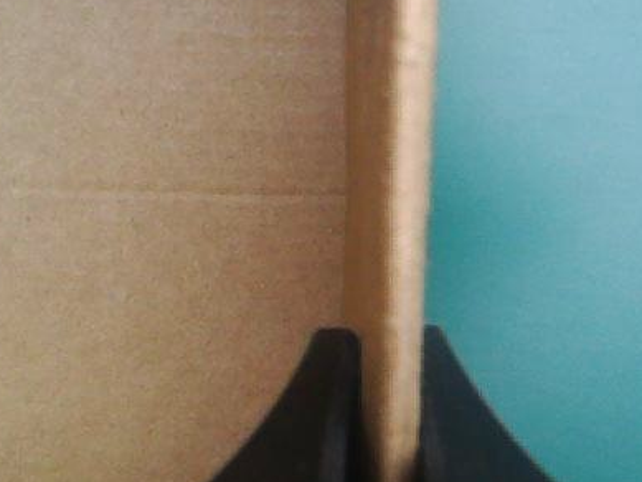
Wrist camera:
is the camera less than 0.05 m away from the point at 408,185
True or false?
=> false
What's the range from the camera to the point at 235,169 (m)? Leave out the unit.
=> 0.185
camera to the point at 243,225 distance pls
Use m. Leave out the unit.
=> 0.189
